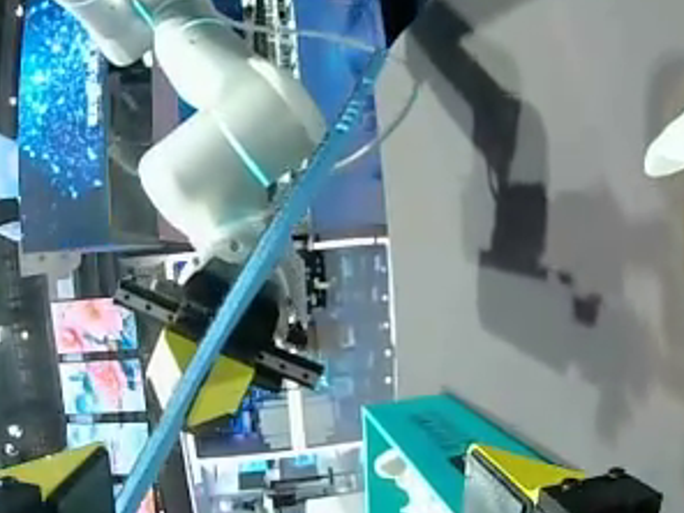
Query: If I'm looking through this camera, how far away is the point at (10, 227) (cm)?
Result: 514 cm
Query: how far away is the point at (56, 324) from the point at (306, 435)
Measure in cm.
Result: 388 cm
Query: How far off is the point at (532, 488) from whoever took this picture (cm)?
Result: 8 cm
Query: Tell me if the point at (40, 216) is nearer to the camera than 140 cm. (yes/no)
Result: No
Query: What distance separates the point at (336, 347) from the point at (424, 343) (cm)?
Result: 516 cm
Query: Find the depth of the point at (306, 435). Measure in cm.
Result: 649 cm
